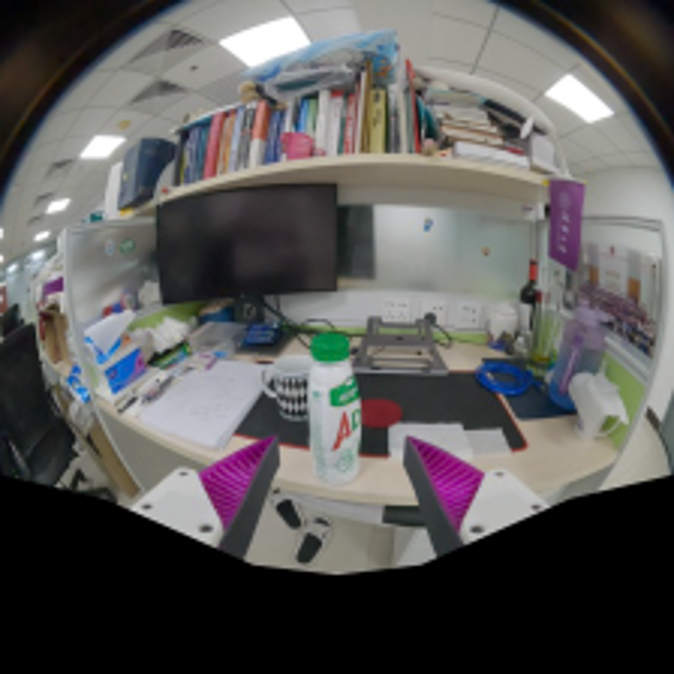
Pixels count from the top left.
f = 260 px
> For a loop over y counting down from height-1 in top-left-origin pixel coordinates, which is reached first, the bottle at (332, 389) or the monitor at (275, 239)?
the bottle
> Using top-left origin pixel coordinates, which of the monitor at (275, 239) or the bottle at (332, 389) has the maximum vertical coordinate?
the bottle
